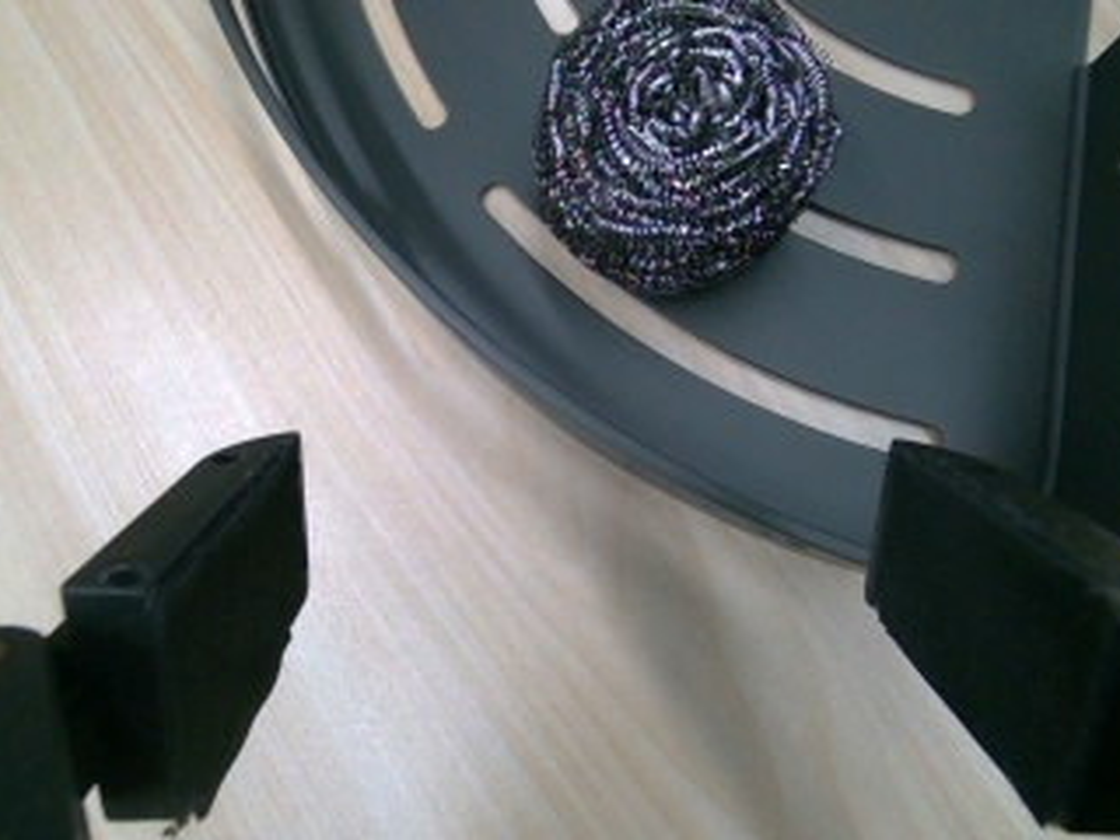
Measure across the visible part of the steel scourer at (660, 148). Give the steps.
True size ≈ 5.6 cm
Opposite edges: (537, 148), (834, 148)
Apparent size = 834 - 537 = 297 px
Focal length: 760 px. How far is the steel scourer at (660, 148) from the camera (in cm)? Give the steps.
Distance = focal length · true size / apparent size = 760 · 5.6 / 297 = 14.3 cm
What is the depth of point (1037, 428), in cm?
16.3
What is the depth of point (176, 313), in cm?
19.1
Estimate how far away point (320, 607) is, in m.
0.178
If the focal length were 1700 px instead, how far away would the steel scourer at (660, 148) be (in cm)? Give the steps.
Distance = focal length · true size / apparent size = 1700 · 5.6 / 297 = 32.1 cm
